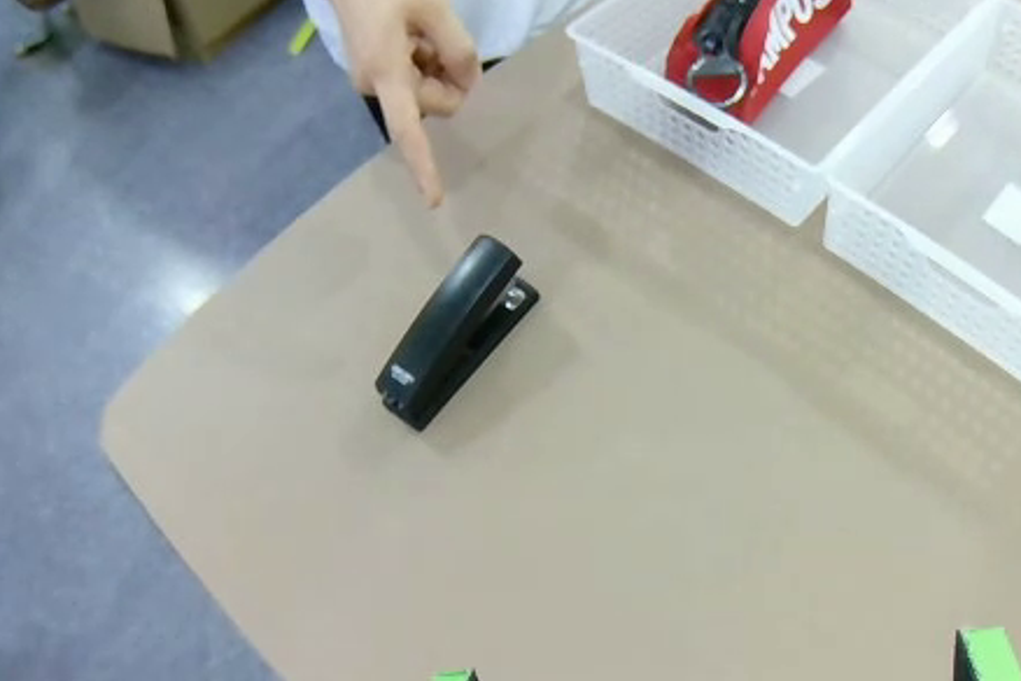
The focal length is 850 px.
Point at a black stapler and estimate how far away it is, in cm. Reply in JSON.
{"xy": [483, 297], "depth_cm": 48.8}
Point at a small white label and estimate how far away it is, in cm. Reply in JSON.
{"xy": [1017, 208], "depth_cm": 57.8}
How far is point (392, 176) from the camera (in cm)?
59.2
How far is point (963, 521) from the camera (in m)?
0.48
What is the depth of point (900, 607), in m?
0.46
